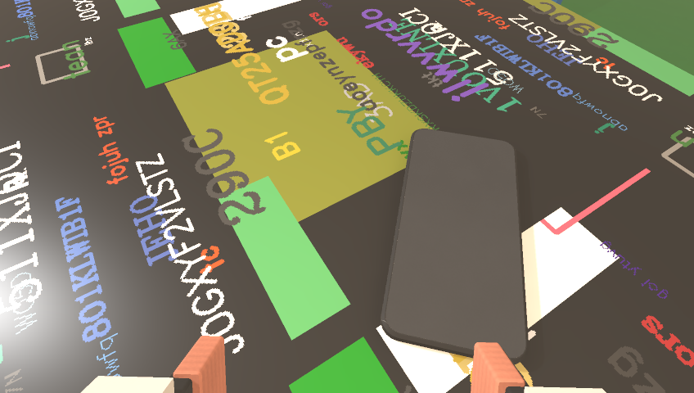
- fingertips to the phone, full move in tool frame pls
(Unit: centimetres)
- right by 5.9cm, up by 0.3cm, forward by 10.6cm
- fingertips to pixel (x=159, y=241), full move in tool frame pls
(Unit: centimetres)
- left by 11.0cm, up by 0.4cm, forward by 11.4cm
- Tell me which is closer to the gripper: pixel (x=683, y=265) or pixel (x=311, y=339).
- pixel (x=311, y=339)
